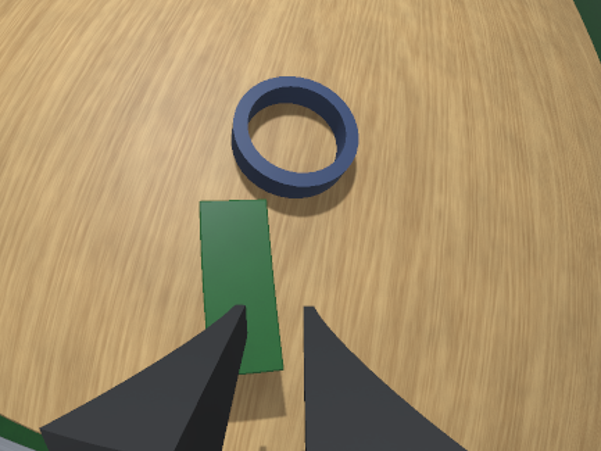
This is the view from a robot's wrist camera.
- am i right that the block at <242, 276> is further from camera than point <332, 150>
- no
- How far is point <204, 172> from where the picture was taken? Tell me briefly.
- 0.270 m or so.
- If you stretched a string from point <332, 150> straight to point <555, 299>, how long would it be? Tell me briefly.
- Close to 0.271 m.
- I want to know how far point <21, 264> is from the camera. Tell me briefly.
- Roughly 0.218 m from the viewpoint.
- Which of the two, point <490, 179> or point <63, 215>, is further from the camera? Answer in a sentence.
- That's point <490, 179>.
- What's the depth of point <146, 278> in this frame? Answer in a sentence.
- I'd estimate 0.239 m.
